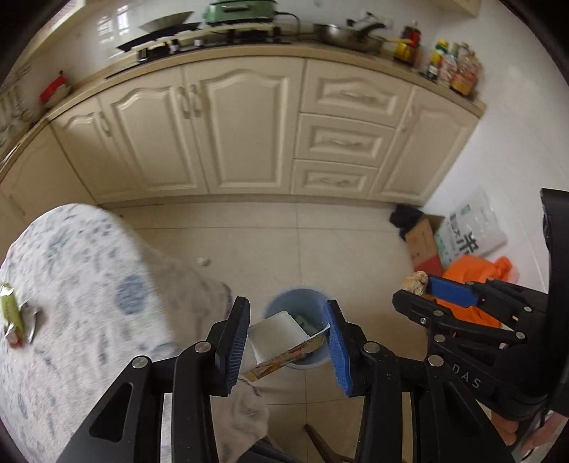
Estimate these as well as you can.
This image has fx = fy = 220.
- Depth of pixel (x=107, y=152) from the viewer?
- 0.706 meters
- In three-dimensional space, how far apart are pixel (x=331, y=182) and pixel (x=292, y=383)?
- 0.882 meters
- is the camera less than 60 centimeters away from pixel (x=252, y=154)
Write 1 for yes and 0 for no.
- 0
